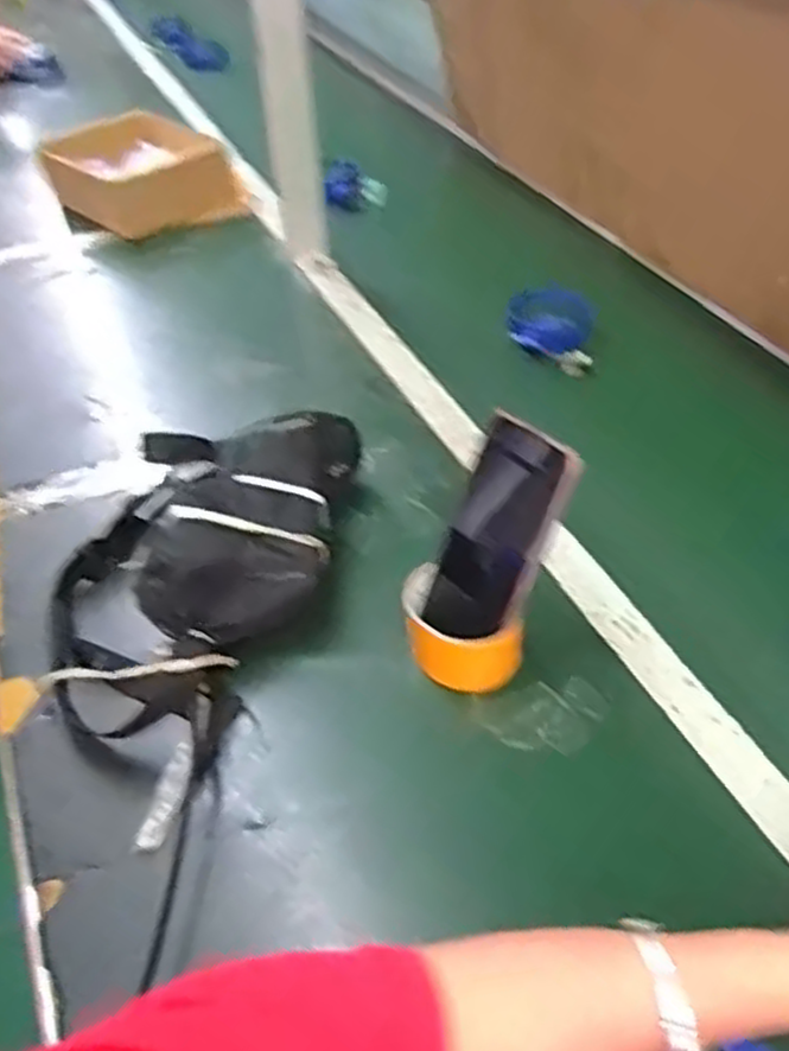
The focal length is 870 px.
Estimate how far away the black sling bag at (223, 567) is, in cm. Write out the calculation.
Opposite edges: (302, 410), (98, 743)
Real span: about 28.7 cm
Apparent span = sqrt((302 - 98)^2 + (743 - 410)^2) = 391 px
Depth = focal length * real span / apparent span = 870 * 28.7 / 391 = 63.9 cm
